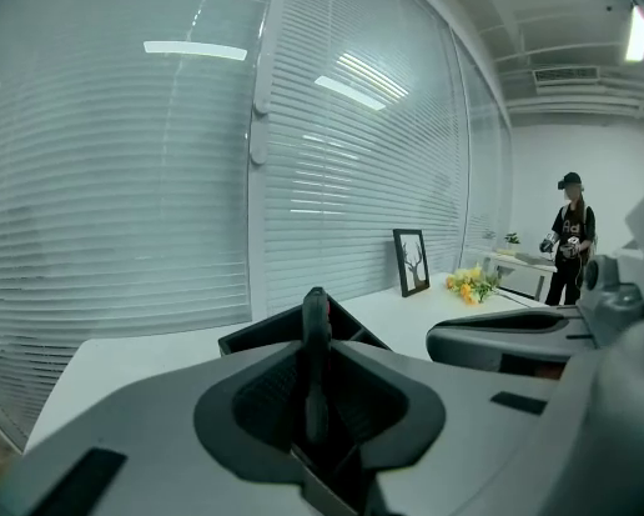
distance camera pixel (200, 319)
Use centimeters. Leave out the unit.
32.9
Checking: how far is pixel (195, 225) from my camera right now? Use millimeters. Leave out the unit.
290
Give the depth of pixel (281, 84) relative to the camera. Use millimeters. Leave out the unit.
292
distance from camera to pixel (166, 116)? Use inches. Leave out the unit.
8.3
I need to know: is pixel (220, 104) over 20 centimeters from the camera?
Yep.
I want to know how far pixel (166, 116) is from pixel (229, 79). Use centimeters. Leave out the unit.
13.7
